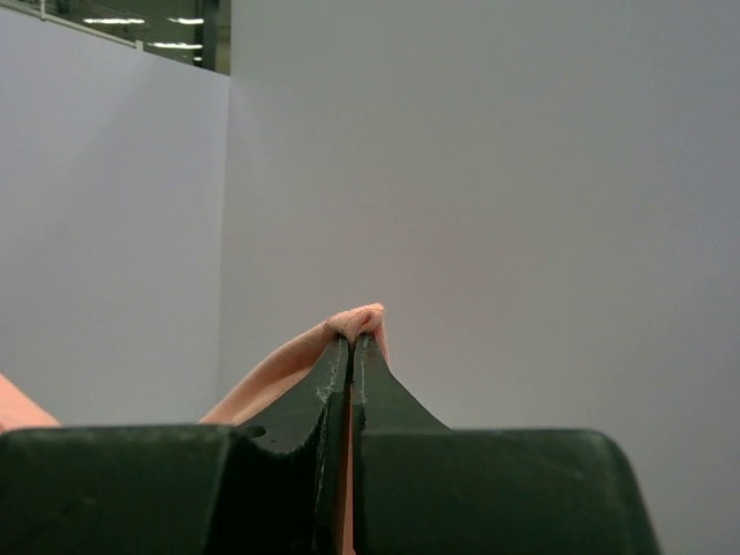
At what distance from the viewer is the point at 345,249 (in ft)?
3.159

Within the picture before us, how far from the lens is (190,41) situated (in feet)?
12.581

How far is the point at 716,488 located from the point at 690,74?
2.042 ft

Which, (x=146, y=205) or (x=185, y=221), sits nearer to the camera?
(x=146, y=205)

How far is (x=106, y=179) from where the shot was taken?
0.875 metres

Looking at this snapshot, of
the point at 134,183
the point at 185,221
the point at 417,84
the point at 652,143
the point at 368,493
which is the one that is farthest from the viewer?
the point at 185,221

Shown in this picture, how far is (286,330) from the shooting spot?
3.582ft

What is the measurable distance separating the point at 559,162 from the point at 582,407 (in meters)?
0.415

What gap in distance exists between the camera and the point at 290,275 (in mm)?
1053

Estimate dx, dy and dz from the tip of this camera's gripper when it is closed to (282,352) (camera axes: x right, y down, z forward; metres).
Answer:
(-0.027, 0.006, 0.015)

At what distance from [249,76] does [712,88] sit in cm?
86.5

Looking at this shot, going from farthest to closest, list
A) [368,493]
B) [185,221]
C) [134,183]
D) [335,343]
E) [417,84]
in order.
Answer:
[185,221], [134,183], [417,84], [335,343], [368,493]

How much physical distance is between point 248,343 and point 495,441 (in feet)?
3.898

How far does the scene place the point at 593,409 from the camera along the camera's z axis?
0.771 metres

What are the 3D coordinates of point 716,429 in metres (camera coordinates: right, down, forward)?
(0.525, 0.227, 0.690)

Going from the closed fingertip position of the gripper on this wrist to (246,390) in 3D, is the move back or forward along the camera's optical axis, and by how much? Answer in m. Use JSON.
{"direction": "forward", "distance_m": 0.024}

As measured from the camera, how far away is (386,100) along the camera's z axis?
0.854 m

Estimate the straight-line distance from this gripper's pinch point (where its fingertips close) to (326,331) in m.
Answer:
0.010

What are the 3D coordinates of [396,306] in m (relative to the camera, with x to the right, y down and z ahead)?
(0.048, 0.053, 0.925)

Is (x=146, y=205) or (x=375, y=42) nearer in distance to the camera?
(x=375, y=42)

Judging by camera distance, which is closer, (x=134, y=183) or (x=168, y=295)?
(x=134, y=183)

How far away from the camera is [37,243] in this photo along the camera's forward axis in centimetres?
79.5

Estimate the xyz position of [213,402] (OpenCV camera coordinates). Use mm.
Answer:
(-444, 341, 1272)

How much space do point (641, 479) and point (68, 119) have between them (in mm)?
1161

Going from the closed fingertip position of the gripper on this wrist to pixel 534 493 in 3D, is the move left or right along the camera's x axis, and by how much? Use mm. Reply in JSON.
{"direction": "right", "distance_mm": 16}

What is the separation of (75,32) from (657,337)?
1084 millimetres

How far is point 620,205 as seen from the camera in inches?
27.43
